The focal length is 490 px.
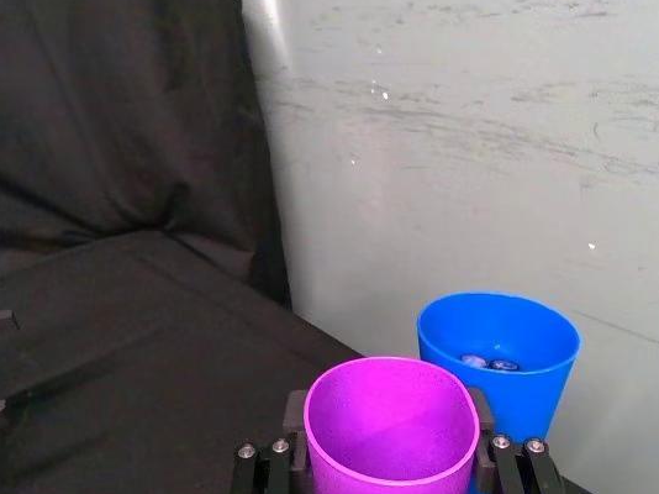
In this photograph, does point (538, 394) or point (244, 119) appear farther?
point (244, 119)

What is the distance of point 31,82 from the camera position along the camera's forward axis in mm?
647

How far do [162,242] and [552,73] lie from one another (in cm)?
58.6

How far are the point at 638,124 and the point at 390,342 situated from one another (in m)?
0.579

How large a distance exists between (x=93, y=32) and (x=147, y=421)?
51.2cm

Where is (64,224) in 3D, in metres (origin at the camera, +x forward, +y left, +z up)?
(0.752, 0.401, 0.035)

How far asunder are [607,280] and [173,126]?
0.612m

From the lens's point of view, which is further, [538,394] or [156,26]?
[156,26]

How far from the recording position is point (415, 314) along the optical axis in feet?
2.705

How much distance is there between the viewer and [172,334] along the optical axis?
535 mm

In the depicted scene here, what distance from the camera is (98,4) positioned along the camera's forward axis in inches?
25.19

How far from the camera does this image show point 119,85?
68.1 centimetres

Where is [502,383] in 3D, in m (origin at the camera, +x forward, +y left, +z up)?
(0.174, -0.063, -0.050)

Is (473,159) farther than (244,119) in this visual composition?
No

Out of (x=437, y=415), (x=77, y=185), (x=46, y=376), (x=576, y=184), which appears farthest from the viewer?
(x=77, y=185)

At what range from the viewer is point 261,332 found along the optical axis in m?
0.520

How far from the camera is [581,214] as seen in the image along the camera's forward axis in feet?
1.726

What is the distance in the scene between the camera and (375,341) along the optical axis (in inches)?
37.38

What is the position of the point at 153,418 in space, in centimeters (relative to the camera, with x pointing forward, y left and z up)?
(42.0, 15.1, -14.7)

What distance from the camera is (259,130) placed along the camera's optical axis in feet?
2.648

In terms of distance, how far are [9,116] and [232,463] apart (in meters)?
0.557

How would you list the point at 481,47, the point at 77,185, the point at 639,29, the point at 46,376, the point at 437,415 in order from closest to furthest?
the point at 437,415, the point at 639,29, the point at 46,376, the point at 481,47, the point at 77,185

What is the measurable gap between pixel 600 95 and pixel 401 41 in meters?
0.276
